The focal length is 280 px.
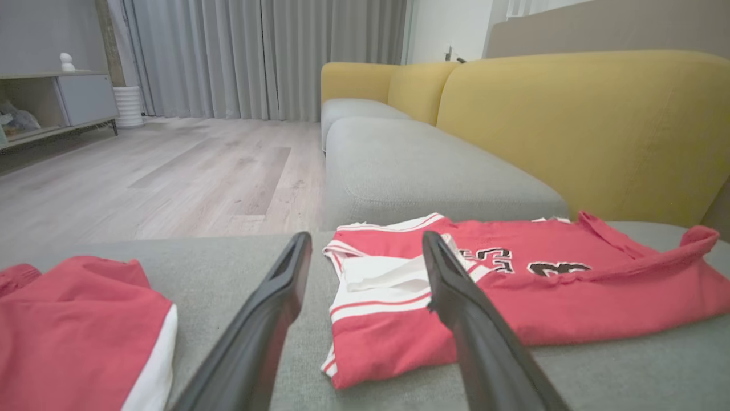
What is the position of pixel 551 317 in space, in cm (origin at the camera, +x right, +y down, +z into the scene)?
(14.9, 8.0, 21.8)

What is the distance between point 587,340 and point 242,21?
375.6 centimetres

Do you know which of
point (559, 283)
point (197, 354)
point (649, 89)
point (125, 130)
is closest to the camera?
point (197, 354)

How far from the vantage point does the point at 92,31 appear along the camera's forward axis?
2268mm

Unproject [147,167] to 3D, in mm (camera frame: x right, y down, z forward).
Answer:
(-1284, -297, 1606)

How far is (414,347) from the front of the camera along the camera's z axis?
0.189 m

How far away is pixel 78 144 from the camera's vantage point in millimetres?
1928

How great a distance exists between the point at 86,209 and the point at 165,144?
44.25 inches

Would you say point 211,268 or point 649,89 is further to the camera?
point 649,89

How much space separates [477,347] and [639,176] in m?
0.758

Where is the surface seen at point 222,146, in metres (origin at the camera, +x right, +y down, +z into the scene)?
(-1.090, -0.541, 2.107)

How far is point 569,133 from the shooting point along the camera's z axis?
0.703 meters

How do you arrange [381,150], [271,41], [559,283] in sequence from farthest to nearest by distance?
[271,41] > [381,150] > [559,283]

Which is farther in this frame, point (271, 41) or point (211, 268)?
point (271, 41)

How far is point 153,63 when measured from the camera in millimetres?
2913

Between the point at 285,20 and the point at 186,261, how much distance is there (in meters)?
3.489

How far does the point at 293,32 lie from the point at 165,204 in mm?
2669

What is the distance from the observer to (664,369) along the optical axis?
0.190 metres

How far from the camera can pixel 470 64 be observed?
1299 mm

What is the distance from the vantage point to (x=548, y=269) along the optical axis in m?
0.290

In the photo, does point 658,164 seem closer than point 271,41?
Yes

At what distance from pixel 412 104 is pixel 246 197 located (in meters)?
1.236

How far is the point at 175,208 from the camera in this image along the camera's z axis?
46.50 inches
